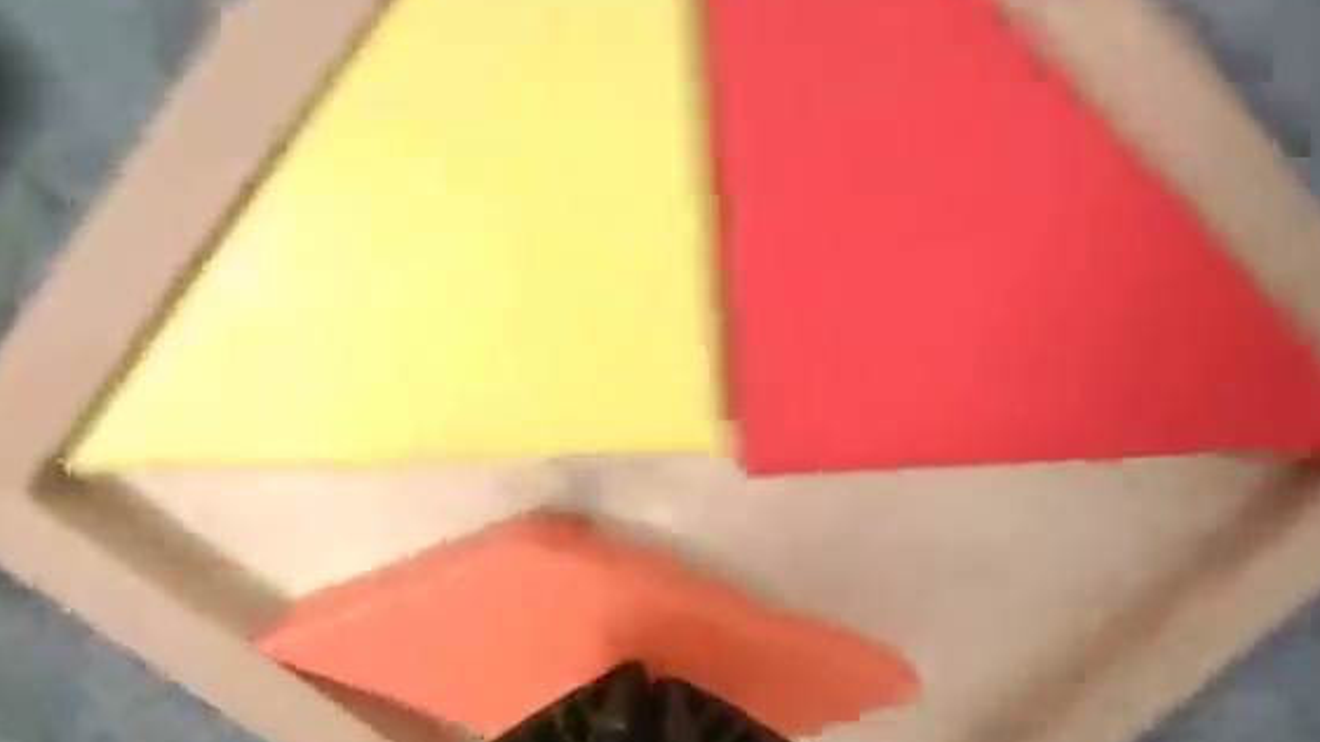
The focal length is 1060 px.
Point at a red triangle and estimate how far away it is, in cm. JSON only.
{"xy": [968, 280], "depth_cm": 10.7}
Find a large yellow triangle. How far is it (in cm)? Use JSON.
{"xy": [466, 268], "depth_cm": 10.9}
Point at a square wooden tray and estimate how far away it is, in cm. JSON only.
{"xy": [1072, 597], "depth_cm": 12.7}
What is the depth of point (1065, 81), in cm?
10.2
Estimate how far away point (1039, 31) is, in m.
0.100
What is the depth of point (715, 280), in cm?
10.9
